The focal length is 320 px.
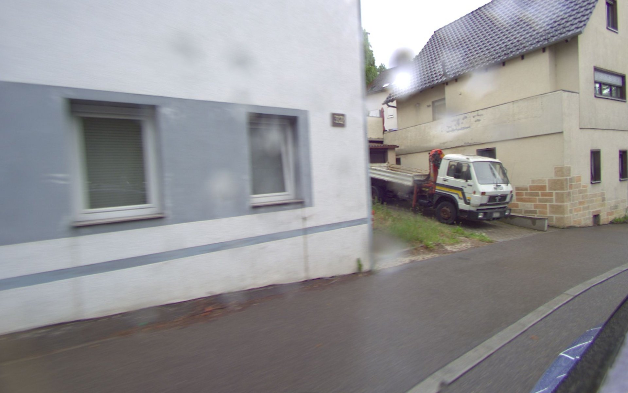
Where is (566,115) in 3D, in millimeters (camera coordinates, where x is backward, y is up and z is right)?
(-11217, 2574, 8871)

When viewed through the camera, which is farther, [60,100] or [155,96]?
[155,96]

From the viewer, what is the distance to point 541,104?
11779 mm

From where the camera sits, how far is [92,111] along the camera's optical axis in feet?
11.6

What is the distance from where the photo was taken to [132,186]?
13.0ft

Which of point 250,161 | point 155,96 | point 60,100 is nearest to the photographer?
point 60,100

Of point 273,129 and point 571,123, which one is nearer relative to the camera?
point 273,129

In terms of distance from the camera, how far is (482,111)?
13766 millimetres

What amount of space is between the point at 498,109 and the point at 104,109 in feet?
46.0

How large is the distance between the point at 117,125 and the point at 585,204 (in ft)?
49.2

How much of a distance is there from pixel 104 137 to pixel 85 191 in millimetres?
637

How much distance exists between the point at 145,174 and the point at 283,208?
6.00 feet

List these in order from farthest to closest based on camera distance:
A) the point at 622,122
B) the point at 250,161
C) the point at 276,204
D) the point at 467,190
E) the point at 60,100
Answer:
the point at 622,122 → the point at 467,190 → the point at 250,161 → the point at 276,204 → the point at 60,100

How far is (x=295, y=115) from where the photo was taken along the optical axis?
4.86m

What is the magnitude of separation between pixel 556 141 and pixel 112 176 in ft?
44.7

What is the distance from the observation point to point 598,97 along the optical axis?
40.5 feet

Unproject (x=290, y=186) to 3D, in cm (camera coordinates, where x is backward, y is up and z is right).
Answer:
(-508, 9, -30)

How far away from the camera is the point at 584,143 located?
39.0 feet

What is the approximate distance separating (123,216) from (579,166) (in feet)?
47.0

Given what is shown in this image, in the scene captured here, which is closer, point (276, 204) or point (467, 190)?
point (276, 204)

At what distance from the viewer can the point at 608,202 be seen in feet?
42.2

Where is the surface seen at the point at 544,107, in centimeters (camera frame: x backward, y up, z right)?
(-1169, 294, 847)

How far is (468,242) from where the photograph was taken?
8.03m
